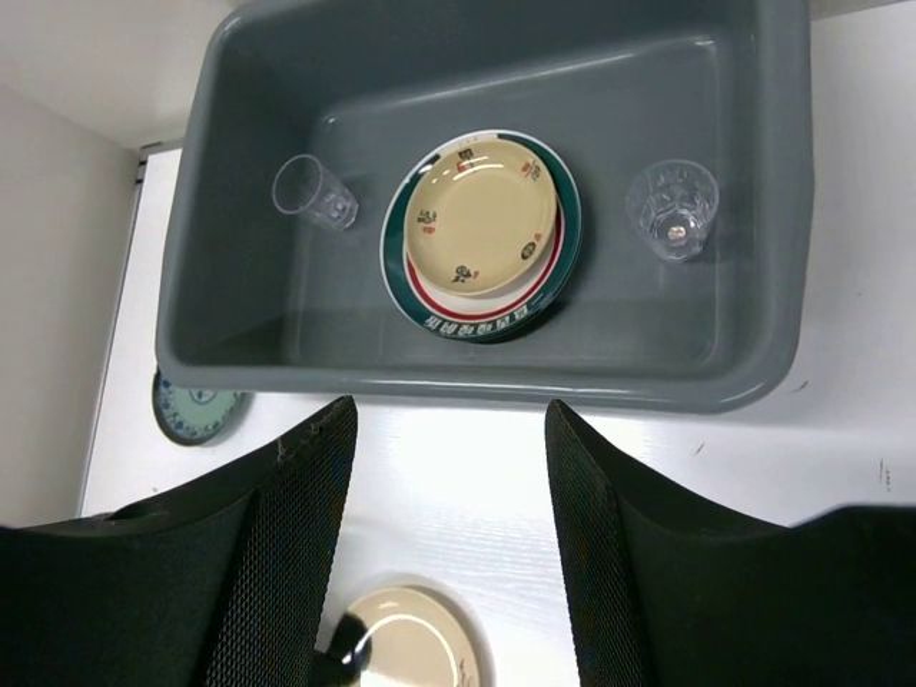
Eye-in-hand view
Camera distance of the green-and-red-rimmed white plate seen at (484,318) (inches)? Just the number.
19.8
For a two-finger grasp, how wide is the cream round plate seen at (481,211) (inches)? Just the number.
5.9
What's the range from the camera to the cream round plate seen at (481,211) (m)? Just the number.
0.530
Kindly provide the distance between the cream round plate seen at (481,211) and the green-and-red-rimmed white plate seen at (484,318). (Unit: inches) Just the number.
4.1
